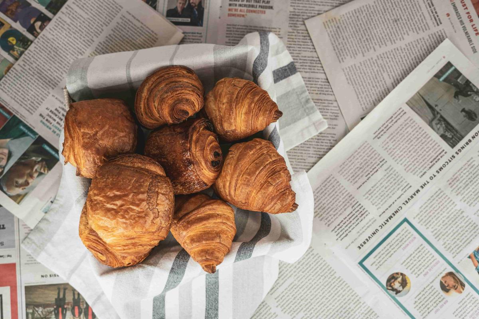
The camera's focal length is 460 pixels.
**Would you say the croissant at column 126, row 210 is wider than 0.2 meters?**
no

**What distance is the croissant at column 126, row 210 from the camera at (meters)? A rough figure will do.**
0.47 meters

